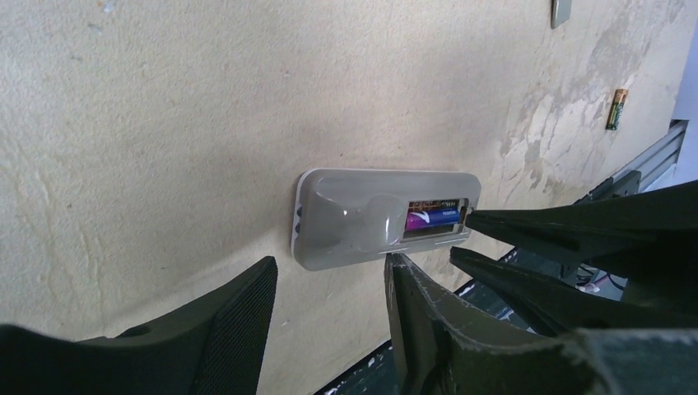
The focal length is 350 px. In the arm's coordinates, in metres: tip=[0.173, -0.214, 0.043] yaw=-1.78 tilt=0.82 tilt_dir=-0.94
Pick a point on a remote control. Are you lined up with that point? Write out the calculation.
Remote control: at (354, 217)
Where the gripper would land if it went straight down: (313, 244)
Offset right in the image ≈ 0.019 m
Offset up in the image ≈ 0.010 m
Image right, in the arm's axes = (cos(yaw), sin(yaw)) = (cos(-1.78), sin(-1.78)) = (-0.208, -0.978)
Image up, in the arm's axes = (-sin(yaw), cos(yaw)) = (0.978, -0.208)
Move = offset right * image right + offset up * image up = 0.019 * (-0.208, -0.978) + 0.010 * (0.978, -0.208) = (0.006, -0.021) m
Target = tip + move = (0.173, -0.214) + (0.006, -0.021) = (0.179, -0.235) m
Distance to move = sqrt(0.006^2 + (-0.021)^2) = 0.022 m
Lined up (within 0.02 m)? 0.022 >= 0.02, so no
